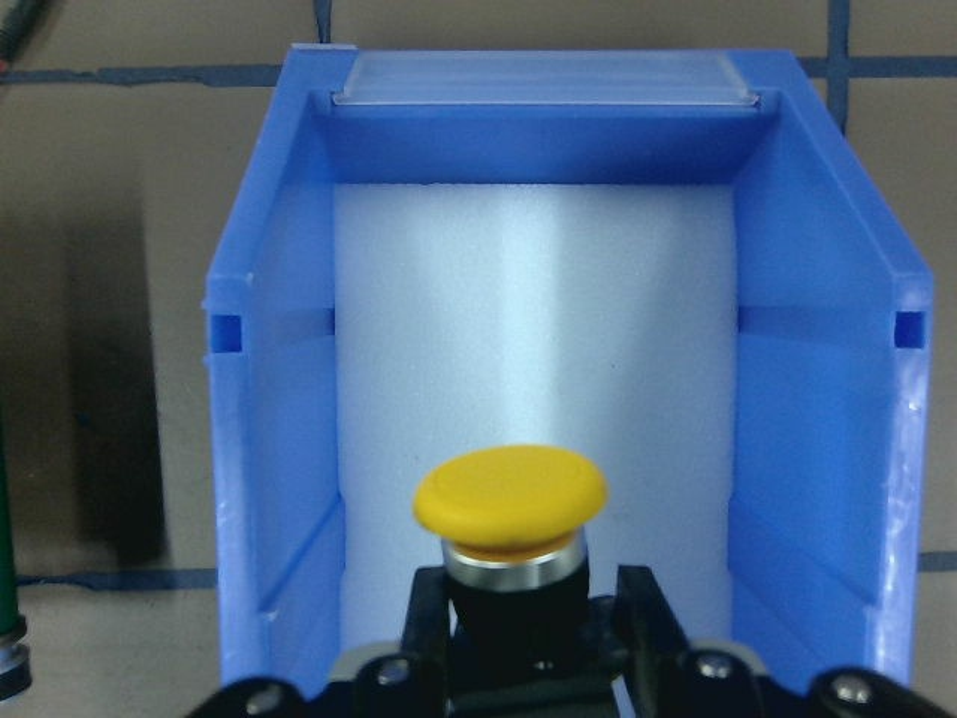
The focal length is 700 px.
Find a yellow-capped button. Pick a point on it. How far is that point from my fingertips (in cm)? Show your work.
Where the fingertips would meet: pixel (532, 609), depth ≈ 16.0 cm
Yellow-capped button: pixel (503, 501), depth ≈ 14.2 cm
Ahead = object depth − fingertip depth = 14.2 − 16.0 = -1.8 cm
Right of the fingertips ≈ -0.7 cm
Down from the fingertips ≈ -2.9 cm
Straight-line distance = √(ahead² + right² + down²) = √((-1.8)² + (-0.7)² + (-2.9)²) = 3.5 cm
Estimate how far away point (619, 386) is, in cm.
30.1
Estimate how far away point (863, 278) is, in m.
0.208
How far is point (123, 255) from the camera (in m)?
0.325
